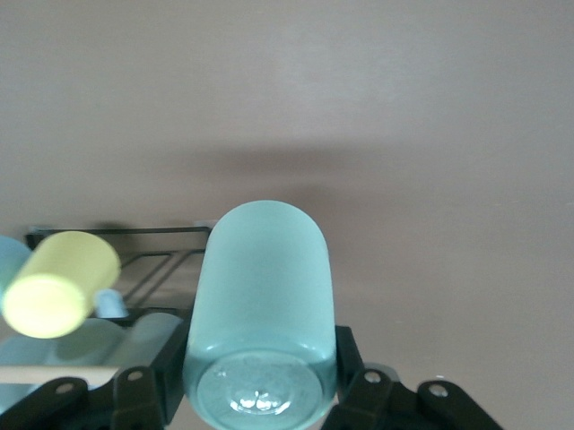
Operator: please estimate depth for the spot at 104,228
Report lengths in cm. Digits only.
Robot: 41.6
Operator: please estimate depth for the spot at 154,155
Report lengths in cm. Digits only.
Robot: 38.7
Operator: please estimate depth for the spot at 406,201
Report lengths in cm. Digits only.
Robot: 38.7
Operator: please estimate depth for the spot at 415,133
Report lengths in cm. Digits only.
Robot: 36.5
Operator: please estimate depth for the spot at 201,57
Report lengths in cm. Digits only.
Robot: 35.5
